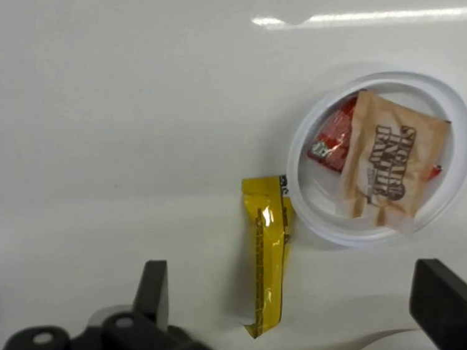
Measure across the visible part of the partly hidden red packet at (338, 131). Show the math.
True size ≈ 3.6 cm
Opposite edges: (322, 164), (357, 96)
Apparent size = √((357 - 322)² + (164 - 96)²) = 76 px
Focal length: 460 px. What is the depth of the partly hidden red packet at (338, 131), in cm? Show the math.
Distance = focal length × true size / apparent size = 460 × 3.6 / 76 = 21.8 cm
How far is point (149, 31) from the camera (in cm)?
21.0
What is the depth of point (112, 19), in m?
0.207
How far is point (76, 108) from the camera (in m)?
0.225
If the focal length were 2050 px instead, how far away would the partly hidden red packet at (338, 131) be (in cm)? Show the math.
Distance = focal length × true size / apparent size = 2050 × 3.6 / 76 = 97.1 cm
